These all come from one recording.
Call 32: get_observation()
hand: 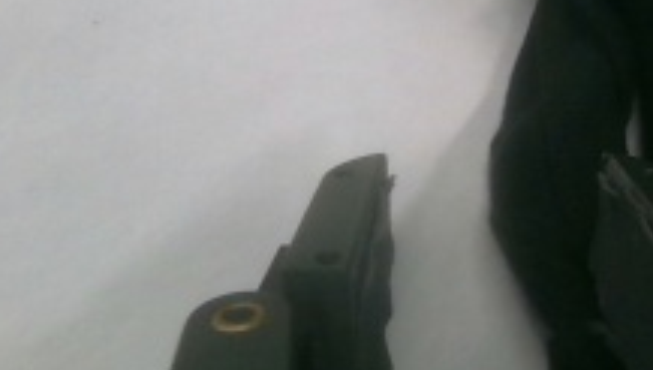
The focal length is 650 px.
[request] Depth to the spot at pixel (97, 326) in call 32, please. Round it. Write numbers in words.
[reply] twelve centimetres
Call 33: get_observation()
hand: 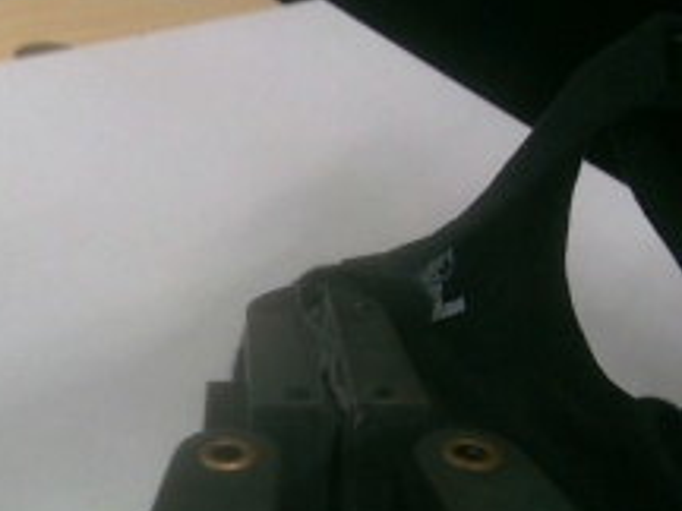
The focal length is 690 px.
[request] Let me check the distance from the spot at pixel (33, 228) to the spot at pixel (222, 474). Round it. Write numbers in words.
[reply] twenty-three centimetres
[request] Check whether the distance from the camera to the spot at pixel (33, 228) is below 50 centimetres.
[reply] yes
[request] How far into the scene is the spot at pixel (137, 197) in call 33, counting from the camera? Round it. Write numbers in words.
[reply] thirty centimetres
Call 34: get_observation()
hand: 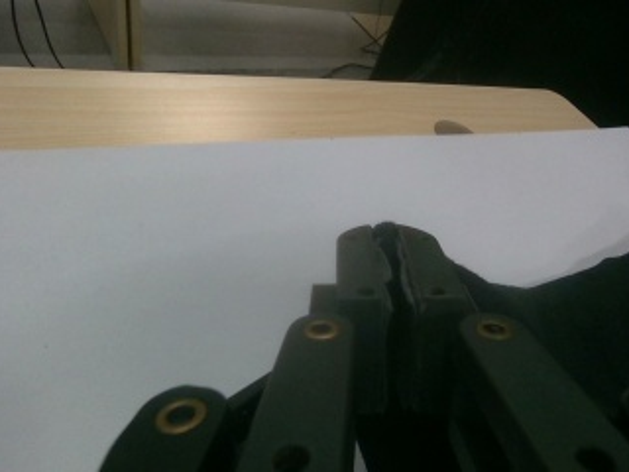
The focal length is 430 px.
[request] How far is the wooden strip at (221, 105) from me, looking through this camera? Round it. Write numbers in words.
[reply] thirty-one centimetres
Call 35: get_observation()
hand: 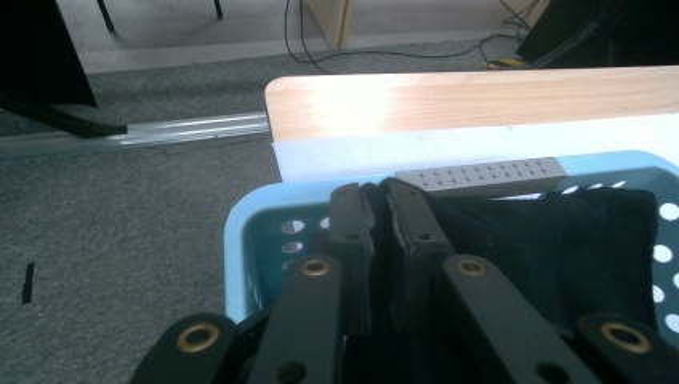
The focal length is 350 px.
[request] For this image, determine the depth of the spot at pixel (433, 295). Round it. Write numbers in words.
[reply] eight centimetres
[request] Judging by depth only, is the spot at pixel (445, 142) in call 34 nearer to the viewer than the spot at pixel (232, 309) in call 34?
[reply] no
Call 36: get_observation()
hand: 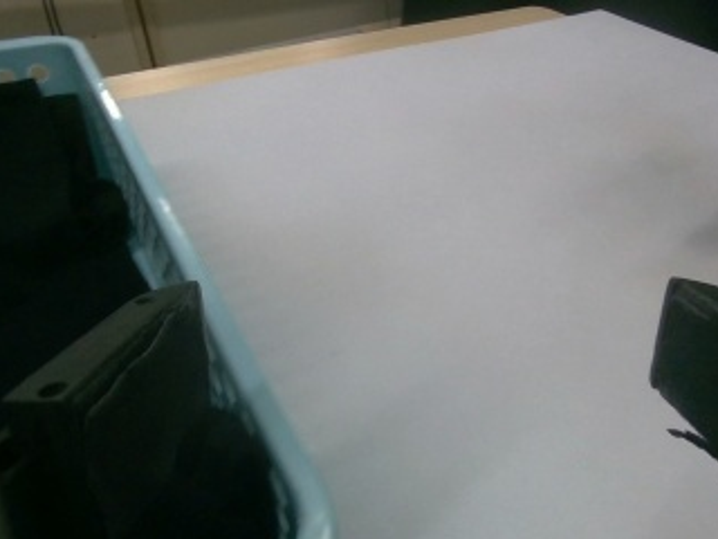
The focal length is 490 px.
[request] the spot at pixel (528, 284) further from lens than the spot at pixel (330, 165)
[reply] no
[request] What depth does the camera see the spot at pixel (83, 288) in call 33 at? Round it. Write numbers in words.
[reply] twenty-five centimetres
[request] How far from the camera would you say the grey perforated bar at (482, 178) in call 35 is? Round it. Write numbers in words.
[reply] thirteen centimetres
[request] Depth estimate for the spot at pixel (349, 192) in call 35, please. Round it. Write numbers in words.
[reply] eleven centimetres
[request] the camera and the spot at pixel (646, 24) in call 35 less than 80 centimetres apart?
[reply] no
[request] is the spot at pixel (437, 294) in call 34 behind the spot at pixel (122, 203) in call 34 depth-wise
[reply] no
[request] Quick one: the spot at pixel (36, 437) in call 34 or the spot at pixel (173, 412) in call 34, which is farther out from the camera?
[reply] the spot at pixel (36, 437) in call 34
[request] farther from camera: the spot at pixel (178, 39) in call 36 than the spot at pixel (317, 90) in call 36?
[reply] yes
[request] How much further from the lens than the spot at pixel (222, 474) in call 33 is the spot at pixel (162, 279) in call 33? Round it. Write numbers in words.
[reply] twenty-one centimetres
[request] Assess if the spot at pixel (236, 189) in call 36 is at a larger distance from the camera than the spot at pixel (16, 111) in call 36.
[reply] yes
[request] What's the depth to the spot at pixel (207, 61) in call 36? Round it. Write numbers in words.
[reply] forty-nine centimetres
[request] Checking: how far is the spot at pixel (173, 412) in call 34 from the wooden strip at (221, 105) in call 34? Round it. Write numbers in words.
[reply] twenty-eight centimetres
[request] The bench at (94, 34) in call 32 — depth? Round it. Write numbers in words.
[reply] fourteen centimetres
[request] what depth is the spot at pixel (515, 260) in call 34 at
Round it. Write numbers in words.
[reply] twenty-six centimetres
